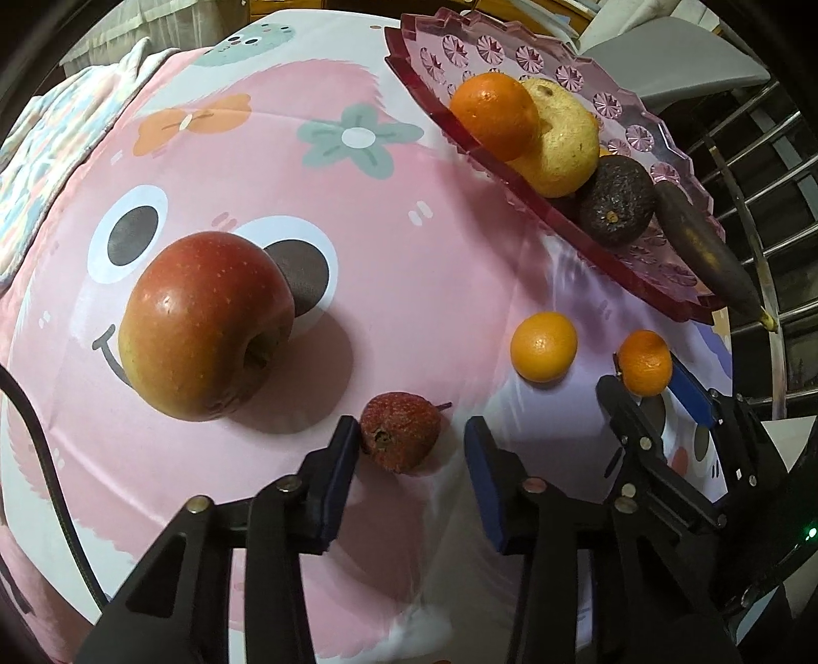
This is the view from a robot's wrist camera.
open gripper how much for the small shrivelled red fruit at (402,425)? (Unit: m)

0.030 meters

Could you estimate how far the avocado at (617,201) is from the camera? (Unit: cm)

13.2 centimeters

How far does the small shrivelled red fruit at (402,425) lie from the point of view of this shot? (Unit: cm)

11.3 centimeters

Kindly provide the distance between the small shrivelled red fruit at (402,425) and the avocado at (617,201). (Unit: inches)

6.4 inches

